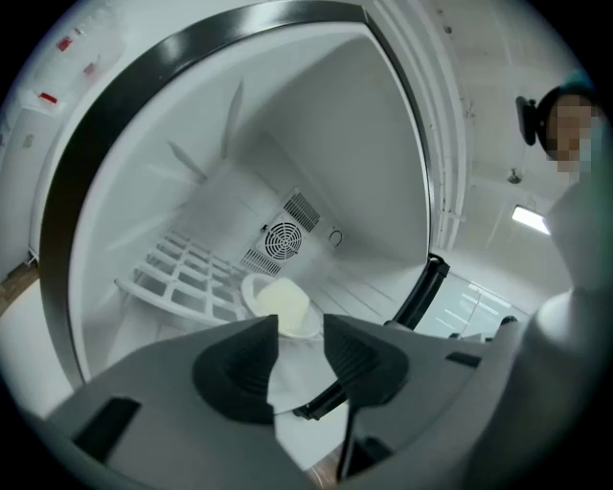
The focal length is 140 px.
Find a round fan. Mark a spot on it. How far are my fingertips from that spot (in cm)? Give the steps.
Where the fingertips would meet: pixel (315, 310), depth ≈ 11.0 cm
Round fan: pixel (284, 237), depth ≈ 28.6 cm
Ahead = object depth - fingertip depth = 28.6 - 11.0 = 17.6 cm
Right of the fingertips ≈ -4.9 cm
Down from the fingertips ≈ -6.6 cm
Distance = √(ahead² + right² + down²) = √(17.6² + (-4.9)² + (-6.6)²) = 19.4 cm
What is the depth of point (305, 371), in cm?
27.2
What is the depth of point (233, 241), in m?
0.244
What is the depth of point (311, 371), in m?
0.264
